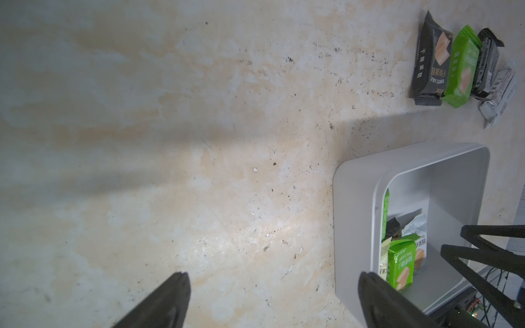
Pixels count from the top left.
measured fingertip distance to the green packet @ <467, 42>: 34cm.
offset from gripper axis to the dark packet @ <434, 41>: Right 19cm, then up 11cm.
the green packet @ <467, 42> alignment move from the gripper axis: Right 25cm, then up 12cm.
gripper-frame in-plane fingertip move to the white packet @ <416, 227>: Right 22cm, then down 10cm.
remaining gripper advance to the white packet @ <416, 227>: 14cm.
